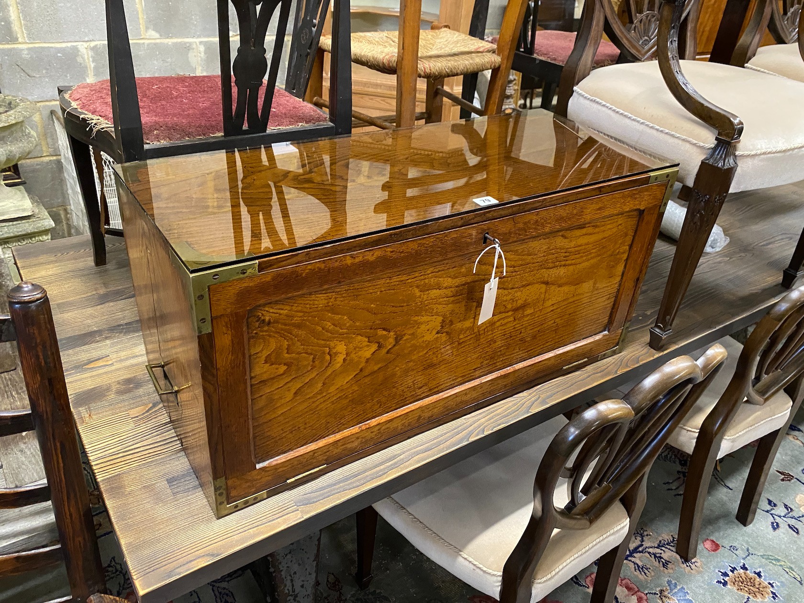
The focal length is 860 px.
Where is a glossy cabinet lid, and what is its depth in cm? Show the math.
Position in the image: (365, 182)
Endpoints: (148, 214), (666, 161)
Span in the image = √((666 - 148)² + (214 - 161)²) = 521 px
Actual span ≈ 72.8 cm
Distance from the camera = focal length · actual span / span in the image = 860 · 72.8 / 521 = 120.2 cm
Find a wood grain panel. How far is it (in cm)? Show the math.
Position in the image: (424, 327)
Endpoints: (254, 395), (627, 250)
Span in the image = √((627 - 254)² + (395 - 250)²) = 400 px
Actual span ≈ 54.7 cm
Distance from the camera = focal length · actual span / span in the image = 860 · 54.7 / 400 = 117.6 cm
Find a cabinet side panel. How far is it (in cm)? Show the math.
Position in the image: (170, 334)
Endpoints: (122, 187), (214, 506)
Span in the image = √((214 - 122)² + (506 - 187)²) = 332 px
Actual span ≈ 43.0 cm
Distance from the camera = focal length · actual span / span in the image = 860 · 43.0 / 332 = 111.4 cm
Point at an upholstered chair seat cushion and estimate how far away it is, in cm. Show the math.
Position in the image: (184, 107)
Endpoints: (68, 100), (326, 117)
Span in the image = √((326 - 68)² + (117 - 100)²) = 259 px
Actual span ≈ 46.0 cm
Distance from the camera = focal length · actual span / span in the image = 860 · 46.0 / 259 = 152.7 cm
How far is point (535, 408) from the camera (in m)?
1.351
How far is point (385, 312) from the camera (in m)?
1.124
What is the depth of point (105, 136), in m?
1.405
